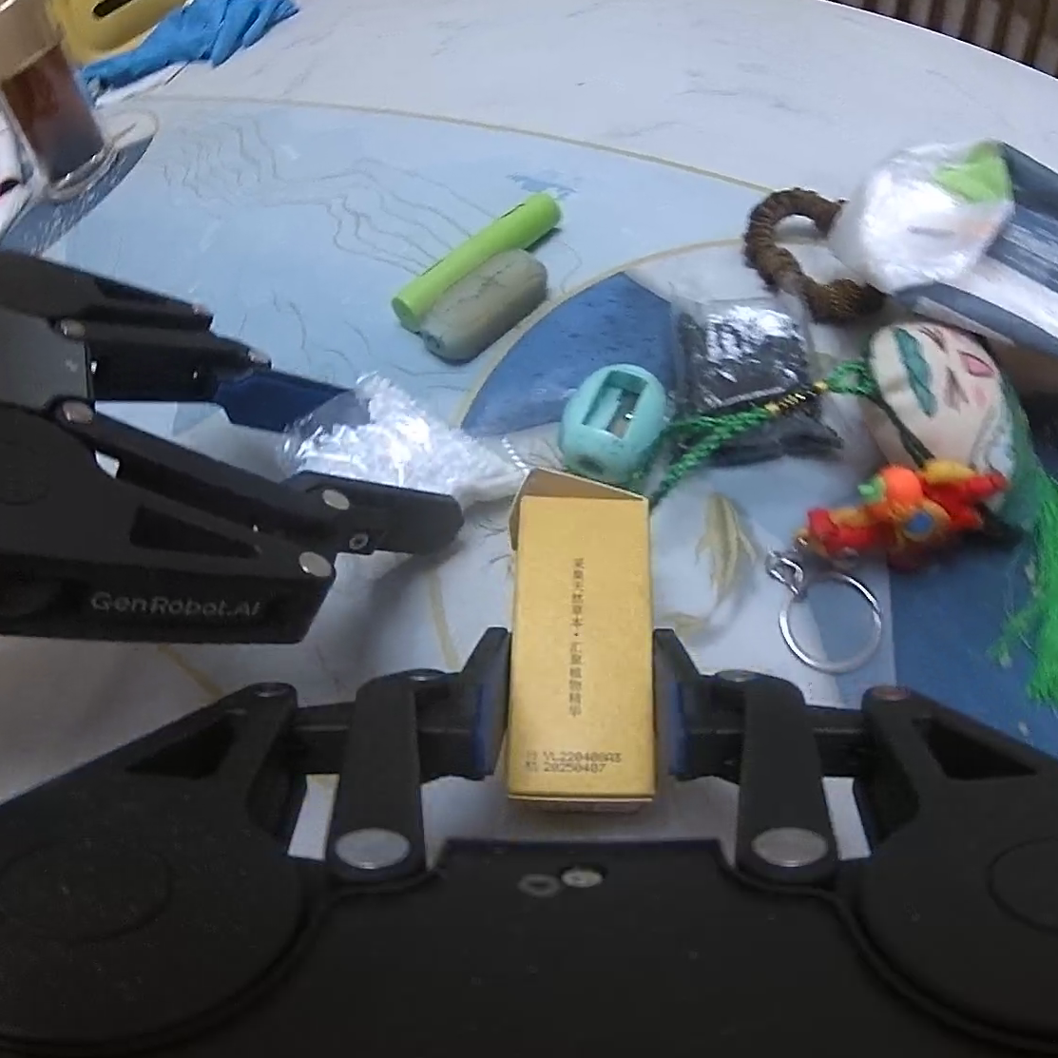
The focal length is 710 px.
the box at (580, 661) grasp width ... 2.6 cm
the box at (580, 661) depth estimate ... 13.1 cm
